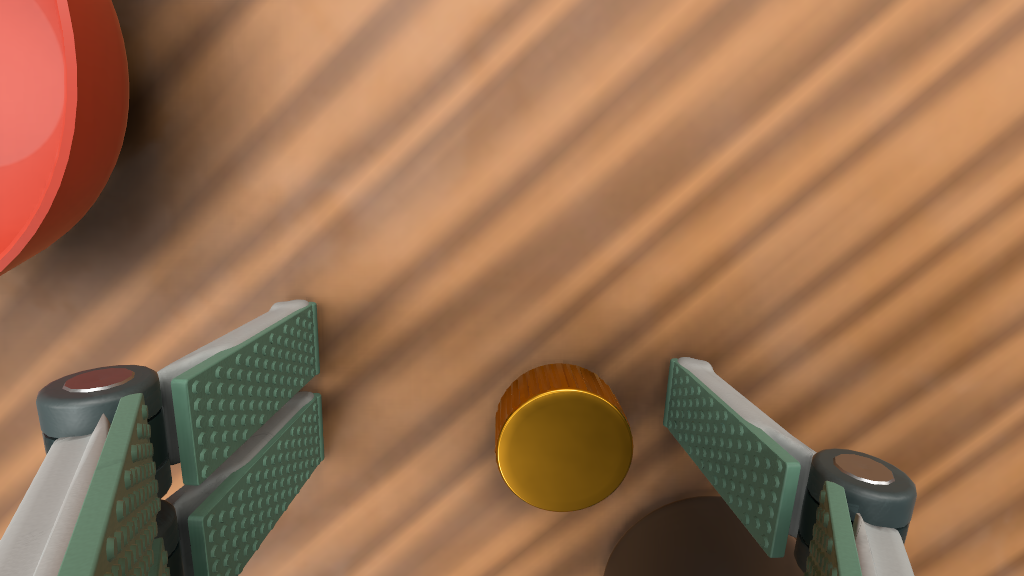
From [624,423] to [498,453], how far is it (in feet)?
0.139

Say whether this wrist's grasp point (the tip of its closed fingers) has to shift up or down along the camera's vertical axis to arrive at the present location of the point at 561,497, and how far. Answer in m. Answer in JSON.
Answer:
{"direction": "down", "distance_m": 0.032}

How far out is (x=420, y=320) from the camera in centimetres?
17.7

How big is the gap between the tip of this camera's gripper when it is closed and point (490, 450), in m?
0.029

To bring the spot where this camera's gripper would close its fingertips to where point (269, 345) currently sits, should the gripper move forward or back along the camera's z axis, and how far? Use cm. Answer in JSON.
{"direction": "back", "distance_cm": 2.9}

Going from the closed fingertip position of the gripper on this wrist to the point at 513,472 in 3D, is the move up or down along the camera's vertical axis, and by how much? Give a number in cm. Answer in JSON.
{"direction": "down", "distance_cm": 2.3}

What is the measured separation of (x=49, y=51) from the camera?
0.485 feet

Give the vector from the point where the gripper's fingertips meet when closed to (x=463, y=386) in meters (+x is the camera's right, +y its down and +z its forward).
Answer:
(-0.012, -0.003, 0.011)

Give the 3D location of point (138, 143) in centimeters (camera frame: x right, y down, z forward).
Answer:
(-12.0, -4.6, 16.1)

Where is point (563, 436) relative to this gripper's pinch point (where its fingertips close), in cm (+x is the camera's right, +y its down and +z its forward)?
(2.2, 1.0, -0.8)

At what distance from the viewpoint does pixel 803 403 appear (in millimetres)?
188

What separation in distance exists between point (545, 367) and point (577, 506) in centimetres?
4.8

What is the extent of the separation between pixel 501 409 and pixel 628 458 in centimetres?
4.5

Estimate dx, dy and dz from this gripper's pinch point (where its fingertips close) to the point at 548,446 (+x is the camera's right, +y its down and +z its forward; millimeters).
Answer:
(17, 13, -7)

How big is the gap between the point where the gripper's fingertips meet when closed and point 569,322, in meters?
0.038

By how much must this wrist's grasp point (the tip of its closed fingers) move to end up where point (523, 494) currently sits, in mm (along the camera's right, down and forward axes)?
(9, 31, -3)

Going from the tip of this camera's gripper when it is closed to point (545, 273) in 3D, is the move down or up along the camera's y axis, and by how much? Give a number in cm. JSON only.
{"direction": "up", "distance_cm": 4.4}

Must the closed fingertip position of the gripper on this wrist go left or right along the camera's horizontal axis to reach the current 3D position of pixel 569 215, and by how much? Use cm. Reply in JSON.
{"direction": "right", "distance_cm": 2.5}

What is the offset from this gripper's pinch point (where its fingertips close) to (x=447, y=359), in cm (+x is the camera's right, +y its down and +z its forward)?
(-1.8, -1.3, 0.9)

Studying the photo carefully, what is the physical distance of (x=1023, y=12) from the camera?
158 mm
